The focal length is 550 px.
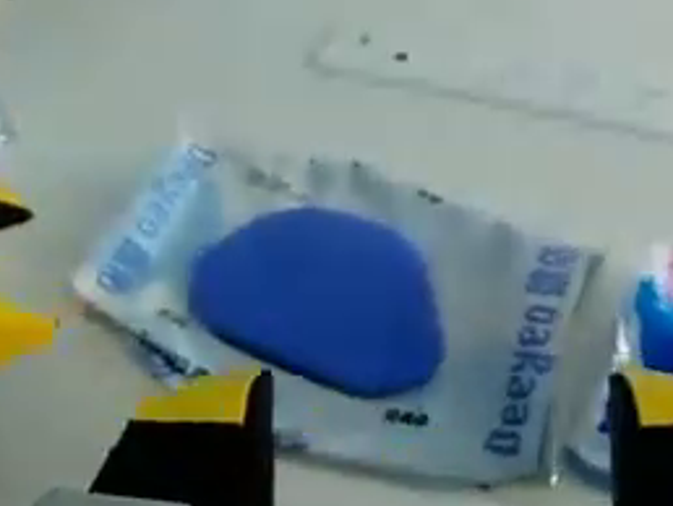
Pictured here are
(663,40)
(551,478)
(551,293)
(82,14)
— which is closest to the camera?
(551,478)

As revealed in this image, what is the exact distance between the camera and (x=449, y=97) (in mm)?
301

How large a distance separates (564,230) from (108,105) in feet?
0.979

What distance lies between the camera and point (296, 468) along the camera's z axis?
0.194 metres

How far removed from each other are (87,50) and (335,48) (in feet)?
0.719

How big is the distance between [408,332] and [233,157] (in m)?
0.132

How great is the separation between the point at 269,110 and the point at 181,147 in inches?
2.68

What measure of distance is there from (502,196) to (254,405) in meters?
0.186

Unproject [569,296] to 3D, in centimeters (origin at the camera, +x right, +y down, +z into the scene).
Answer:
(8.1, 1.8, 18.4)

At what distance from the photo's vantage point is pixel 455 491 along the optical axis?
178 mm

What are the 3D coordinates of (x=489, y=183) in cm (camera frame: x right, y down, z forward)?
(7.3, -3.3, 25.7)

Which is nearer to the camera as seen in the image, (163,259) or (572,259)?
(572,259)

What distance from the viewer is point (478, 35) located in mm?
336

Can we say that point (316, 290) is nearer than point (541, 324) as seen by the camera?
No

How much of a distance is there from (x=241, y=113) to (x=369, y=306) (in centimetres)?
16.3

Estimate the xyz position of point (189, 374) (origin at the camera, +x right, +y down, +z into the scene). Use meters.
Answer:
(-0.059, 0.049, 0.212)

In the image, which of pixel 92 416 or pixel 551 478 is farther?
pixel 92 416

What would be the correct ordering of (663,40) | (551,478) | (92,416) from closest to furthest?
(551,478)
(92,416)
(663,40)

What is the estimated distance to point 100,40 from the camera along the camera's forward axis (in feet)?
1.357

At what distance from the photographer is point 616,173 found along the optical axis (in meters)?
0.247

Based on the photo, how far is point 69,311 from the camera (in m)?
0.250

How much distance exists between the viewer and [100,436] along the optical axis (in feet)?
0.689

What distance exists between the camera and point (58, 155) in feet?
1.071
